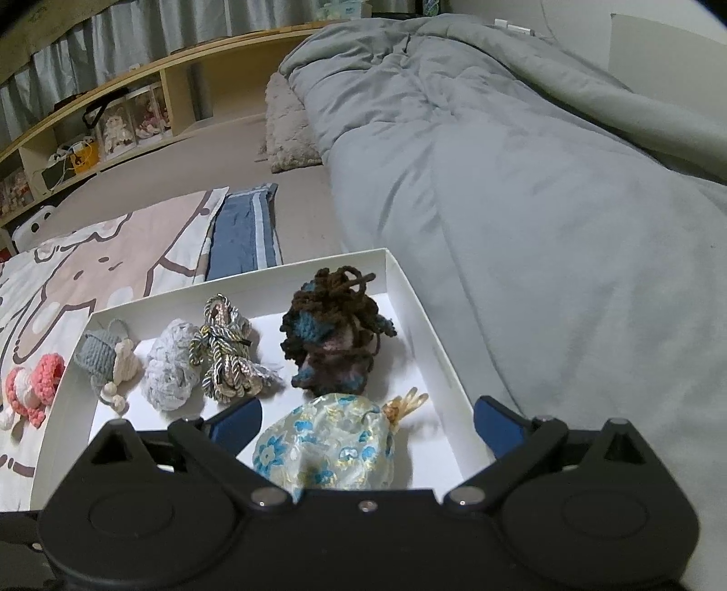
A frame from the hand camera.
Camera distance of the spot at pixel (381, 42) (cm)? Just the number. 54.3
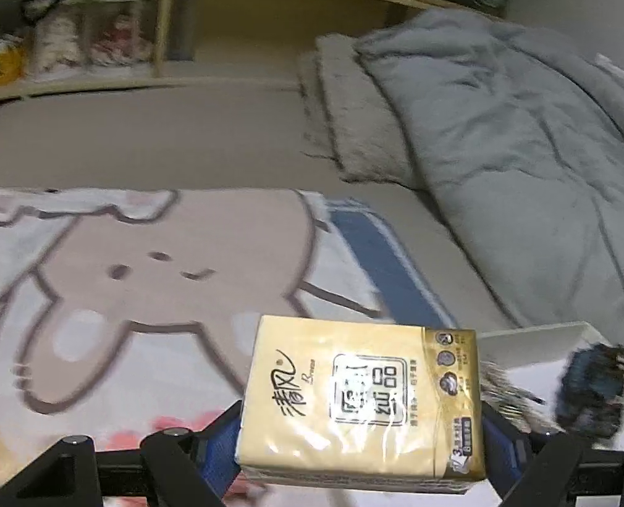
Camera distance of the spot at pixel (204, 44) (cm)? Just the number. 120.9
